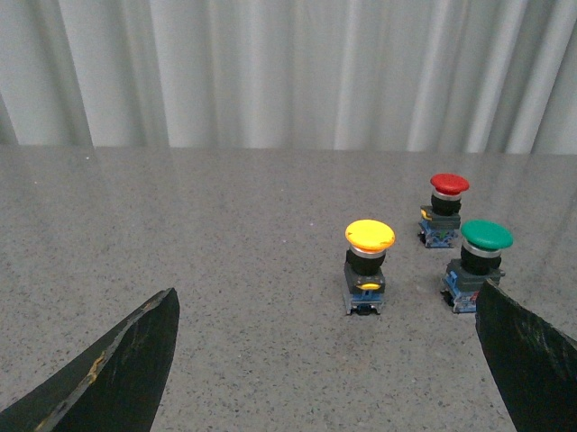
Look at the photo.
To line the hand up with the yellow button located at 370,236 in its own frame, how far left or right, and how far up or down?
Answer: right 2.1 inches, then down 3.2 inches
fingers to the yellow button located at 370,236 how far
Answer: 7.3 inches
